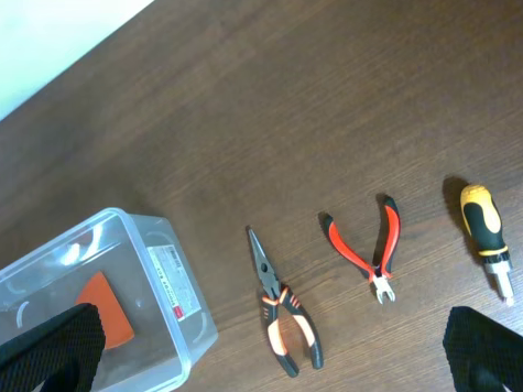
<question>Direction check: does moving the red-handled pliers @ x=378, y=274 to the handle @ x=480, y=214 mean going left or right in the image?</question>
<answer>right</answer>
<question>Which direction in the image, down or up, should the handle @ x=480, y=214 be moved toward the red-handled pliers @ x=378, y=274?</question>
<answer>down</answer>
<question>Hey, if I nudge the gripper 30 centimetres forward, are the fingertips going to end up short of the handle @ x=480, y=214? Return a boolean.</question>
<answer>False</answer>
